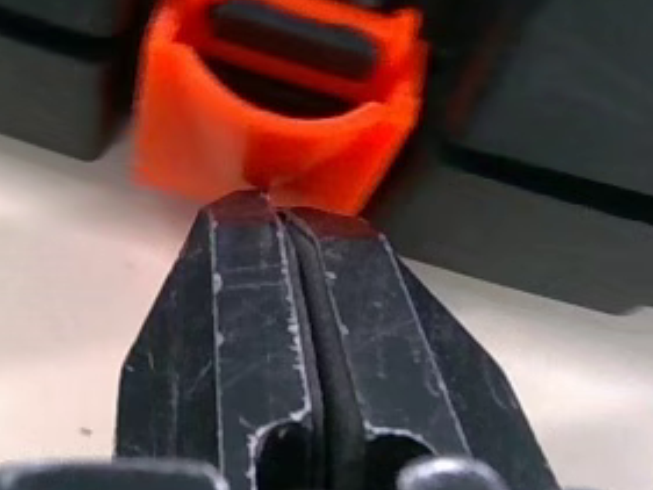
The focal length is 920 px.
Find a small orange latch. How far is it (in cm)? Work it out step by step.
Location: (282, 89)
Endpoints: (142, 54), (406, 135)
Size in pixels = √((406 − 142)² + (135 − 54)²) = 276 px
Real size ≈ 2.7 cm
Distance from the camera = focal length × real size ÷ size in pixels = 920 × 2.7 ÷ 276 = 9.0 cm
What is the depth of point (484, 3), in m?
0.084
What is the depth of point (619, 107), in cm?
8.6
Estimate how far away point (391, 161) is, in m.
0.104
